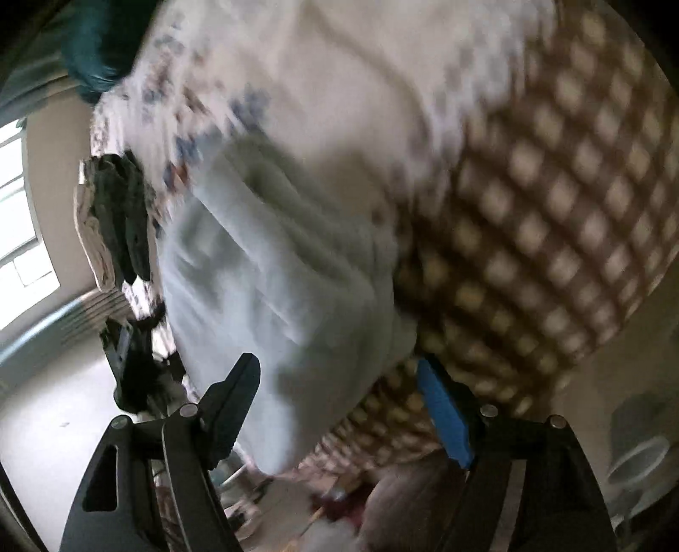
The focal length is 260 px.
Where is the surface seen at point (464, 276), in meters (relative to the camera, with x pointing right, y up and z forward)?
(0.083, 0.008, 0.159)

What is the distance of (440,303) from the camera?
17.6 centimetres

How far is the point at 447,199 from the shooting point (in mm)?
146

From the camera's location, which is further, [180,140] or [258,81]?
[180,140]

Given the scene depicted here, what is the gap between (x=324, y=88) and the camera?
14.9 cm

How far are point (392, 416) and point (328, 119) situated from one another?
0.275 metres

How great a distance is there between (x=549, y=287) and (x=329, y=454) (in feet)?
1.255

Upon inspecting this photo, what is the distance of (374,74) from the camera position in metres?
0.129

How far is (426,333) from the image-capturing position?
190 mm

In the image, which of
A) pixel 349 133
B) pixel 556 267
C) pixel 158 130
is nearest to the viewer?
pixel 556 267

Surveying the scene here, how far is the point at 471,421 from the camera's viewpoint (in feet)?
0.237

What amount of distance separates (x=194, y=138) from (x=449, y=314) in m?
0.343

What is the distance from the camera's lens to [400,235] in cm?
17.3

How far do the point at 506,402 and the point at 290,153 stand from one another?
0.897ft

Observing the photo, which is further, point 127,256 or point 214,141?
point 127,256

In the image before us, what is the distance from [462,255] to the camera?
15.4 centimetres

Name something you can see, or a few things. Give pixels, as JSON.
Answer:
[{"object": "pants", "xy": [276, 288]}]

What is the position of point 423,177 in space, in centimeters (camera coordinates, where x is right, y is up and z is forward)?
(5.4, 6.9, 14.9)
